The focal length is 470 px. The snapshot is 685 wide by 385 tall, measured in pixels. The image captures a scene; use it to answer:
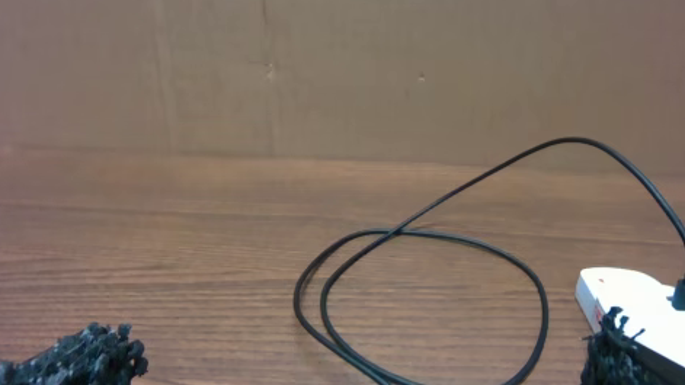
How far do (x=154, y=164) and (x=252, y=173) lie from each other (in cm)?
13.6

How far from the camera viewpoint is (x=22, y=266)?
1.427 ft

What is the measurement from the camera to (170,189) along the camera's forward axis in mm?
569

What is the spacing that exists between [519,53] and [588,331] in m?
0.34

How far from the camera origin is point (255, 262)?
43.6 cm

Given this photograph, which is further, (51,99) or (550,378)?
(51,99)

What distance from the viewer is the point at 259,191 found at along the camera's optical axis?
56.2cm

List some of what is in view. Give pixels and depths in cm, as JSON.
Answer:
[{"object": "socket", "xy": [656, 320], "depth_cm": 28.1}]

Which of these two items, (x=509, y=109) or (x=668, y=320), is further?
(x=509, y=109)

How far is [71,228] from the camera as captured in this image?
490mm

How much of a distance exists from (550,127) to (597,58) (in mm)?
96

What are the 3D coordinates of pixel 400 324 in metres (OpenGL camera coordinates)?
(0.045, -0.101, -0.362)

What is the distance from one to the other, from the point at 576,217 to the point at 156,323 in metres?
0.42

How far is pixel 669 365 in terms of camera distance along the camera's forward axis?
0.07 meters

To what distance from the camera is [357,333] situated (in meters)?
0.35

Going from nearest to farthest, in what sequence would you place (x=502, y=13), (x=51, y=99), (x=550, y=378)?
(x=550, y=378), (x=502, y=13), (x=51, y=99)

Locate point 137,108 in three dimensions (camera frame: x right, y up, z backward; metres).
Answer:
(-0.279, 0.115, -0.651)

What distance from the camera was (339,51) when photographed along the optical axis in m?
0.58
